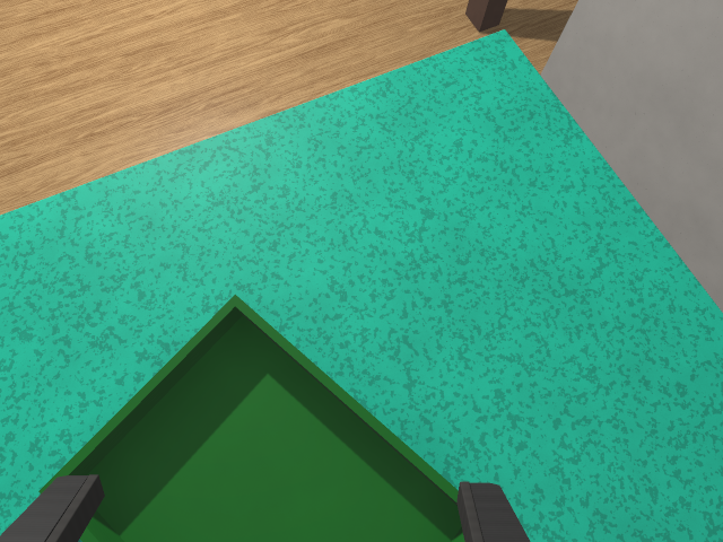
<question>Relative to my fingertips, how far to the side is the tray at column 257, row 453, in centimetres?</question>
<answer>I'd say 5.9 cm to the left.</answer>
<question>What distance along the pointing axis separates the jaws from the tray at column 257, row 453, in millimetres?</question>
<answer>178 mm more.</answer>
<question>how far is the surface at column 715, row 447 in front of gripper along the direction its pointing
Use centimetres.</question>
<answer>Close to 19.1 cm.</answer>
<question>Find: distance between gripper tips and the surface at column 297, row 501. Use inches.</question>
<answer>That's about 9.9 in.</answer>
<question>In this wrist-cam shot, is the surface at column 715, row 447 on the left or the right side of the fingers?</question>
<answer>Looks like right.</answer>
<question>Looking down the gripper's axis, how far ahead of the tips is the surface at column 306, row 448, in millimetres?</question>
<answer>181 mm from the fingertips.</answer>
